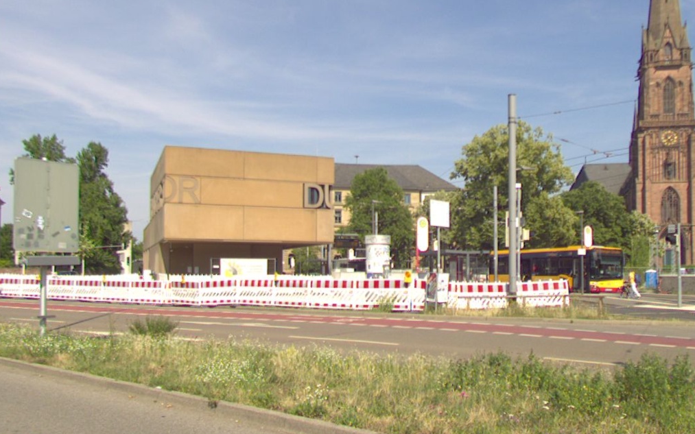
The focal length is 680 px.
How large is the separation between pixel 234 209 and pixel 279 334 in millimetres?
21276

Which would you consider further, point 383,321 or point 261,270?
point 261,270

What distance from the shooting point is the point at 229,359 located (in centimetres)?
988

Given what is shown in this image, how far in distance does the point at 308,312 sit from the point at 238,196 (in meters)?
15.2

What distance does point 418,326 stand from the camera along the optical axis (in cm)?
1747

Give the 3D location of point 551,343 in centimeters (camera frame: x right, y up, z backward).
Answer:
(413, -249, -1355)

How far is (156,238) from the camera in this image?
4059cm

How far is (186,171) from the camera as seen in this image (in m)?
36.0

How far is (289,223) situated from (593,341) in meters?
25.3

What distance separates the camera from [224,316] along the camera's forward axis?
22830 millimetres

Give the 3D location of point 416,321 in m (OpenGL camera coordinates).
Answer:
(1.95, -2.87, -19.13)

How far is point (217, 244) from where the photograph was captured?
119ft

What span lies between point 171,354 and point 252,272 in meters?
27.1

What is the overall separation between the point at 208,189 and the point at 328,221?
673 cm

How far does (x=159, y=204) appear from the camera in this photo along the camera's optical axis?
38.8m

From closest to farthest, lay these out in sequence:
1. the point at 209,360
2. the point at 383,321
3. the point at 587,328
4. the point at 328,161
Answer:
the point at 209,360 < the point at 587,328 < the point at 383,321 < the point at 328,161

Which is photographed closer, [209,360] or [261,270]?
[209,360]

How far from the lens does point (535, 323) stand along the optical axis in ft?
60.0

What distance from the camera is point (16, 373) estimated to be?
9437mm

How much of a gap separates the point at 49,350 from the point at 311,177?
28.1 m

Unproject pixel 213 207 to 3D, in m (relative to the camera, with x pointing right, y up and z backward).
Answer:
(-7.02, 0.48, -36.25)

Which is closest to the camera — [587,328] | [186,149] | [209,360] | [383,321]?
[209,360]

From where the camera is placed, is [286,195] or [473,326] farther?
[286,195]
